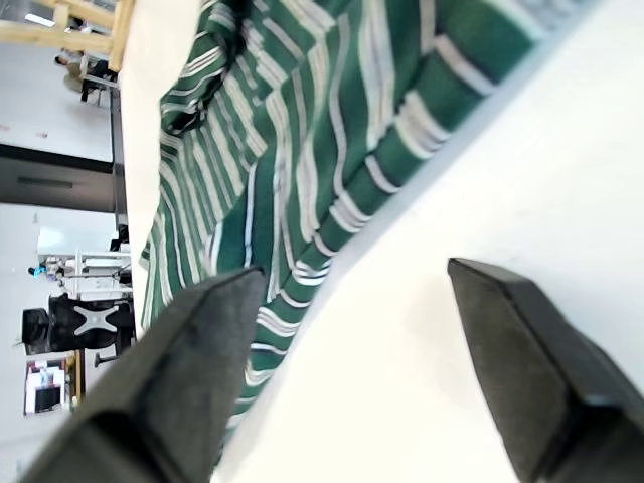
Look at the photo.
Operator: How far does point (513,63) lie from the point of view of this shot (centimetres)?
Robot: The camera is 8.8 cm from point (513,63).
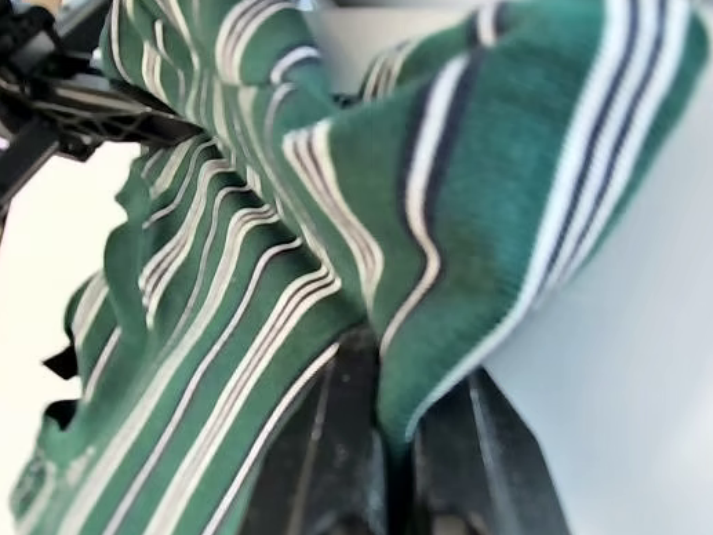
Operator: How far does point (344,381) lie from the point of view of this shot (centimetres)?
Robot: The camera is 6.3 cm from point (344,381).
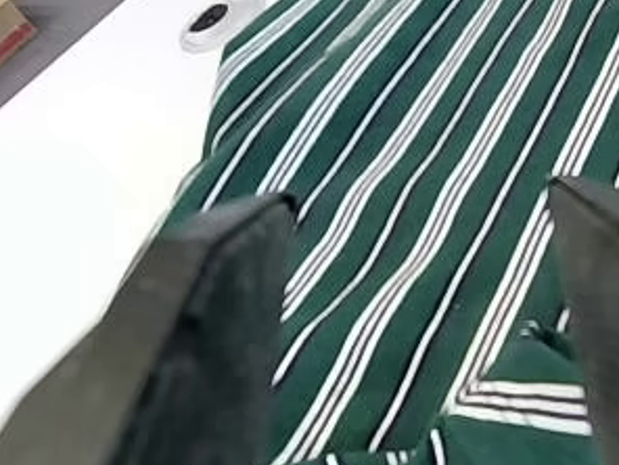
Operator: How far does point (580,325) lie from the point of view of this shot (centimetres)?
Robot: The camera is 8.3 cm from point (580,325).
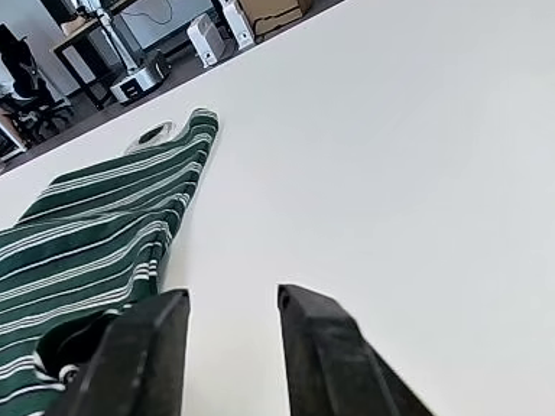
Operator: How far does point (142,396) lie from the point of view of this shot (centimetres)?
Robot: The camera is 5.8 cm from point (142,396).
